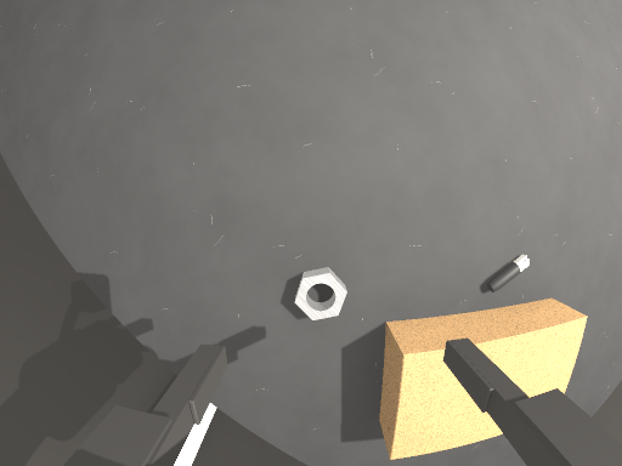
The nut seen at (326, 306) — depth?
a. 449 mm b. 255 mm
b
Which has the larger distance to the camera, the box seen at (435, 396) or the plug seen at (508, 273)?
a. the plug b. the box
a
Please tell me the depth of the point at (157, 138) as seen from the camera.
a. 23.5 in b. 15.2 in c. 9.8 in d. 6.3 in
c
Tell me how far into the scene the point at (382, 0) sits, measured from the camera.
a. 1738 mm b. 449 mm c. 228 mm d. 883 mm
c
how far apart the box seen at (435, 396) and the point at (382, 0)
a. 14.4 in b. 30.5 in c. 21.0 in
a
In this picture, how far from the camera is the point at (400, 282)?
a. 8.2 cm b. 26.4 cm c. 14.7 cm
b
